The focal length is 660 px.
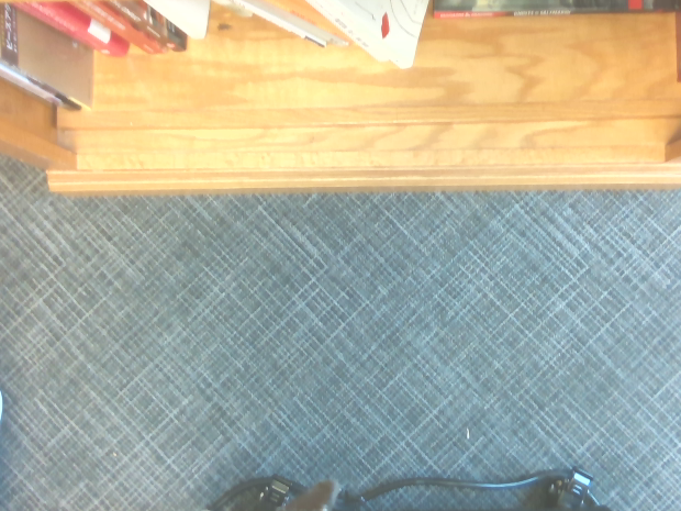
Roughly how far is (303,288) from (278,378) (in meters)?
0.04

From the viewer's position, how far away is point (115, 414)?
0.29 meters

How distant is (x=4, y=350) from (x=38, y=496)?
64 millimetres

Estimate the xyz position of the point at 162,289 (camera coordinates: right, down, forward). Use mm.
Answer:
(-77, 15, 290)

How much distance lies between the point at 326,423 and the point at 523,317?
95 mm

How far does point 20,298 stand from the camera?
0.29m

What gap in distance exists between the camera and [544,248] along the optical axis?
11.21 inches

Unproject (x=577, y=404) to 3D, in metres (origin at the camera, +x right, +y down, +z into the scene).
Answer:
(0.100, 0.063, 0.282)

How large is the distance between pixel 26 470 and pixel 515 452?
207mm

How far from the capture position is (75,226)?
0.29 metres

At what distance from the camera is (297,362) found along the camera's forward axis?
28.8 centimetres

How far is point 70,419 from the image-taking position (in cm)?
28.8

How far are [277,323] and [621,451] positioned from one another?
154 millimetres

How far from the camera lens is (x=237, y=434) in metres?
0.29

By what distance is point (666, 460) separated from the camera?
0.28m

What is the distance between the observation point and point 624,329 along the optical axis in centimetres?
28.3

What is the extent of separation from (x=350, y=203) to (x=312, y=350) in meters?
0.07

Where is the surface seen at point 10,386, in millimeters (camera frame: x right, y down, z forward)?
(-141, 56, 289)
